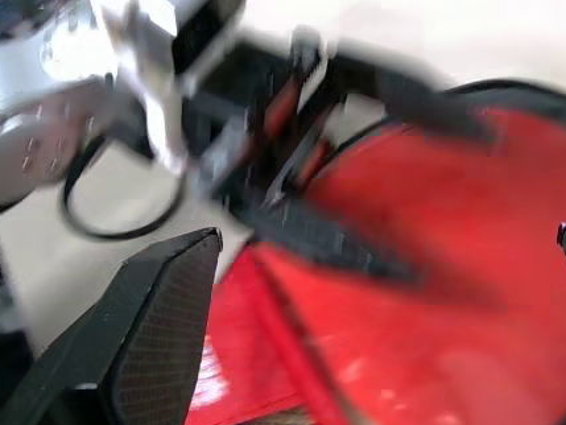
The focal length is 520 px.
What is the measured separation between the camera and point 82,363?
0.207 ft

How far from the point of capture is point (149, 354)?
0.071 m

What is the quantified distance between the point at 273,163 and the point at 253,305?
0.234ft

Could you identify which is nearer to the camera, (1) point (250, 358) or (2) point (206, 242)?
(2) point (206, 242)

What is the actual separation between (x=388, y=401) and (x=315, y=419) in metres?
0.030

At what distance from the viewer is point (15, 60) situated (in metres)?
0.217

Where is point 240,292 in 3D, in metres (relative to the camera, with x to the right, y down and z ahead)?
(-0.019, 0.038, 0.249)

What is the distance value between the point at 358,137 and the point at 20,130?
154 mm

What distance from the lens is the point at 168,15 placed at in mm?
149

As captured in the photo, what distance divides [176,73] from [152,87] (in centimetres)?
1.2

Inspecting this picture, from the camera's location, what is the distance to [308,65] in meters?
0.202

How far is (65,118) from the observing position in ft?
0.740

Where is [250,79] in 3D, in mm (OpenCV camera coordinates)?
(-12, -49, 193)

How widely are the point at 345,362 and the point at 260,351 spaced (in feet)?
0.138

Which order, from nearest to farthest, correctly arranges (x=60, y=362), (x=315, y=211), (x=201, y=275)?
(x=60, y=362) < (x=201, y=275) < (x=315, y=211)

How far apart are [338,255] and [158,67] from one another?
0.085 m

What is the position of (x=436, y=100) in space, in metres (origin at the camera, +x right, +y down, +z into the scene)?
(0.060, -0.043, 0.197)

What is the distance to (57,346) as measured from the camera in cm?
6.7

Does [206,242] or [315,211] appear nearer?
[206,242]

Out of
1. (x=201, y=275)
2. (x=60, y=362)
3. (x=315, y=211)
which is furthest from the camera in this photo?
(x=315, y=211)

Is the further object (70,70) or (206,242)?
(70,70)

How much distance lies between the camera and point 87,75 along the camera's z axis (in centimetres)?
21.2

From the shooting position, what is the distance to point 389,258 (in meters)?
0.169
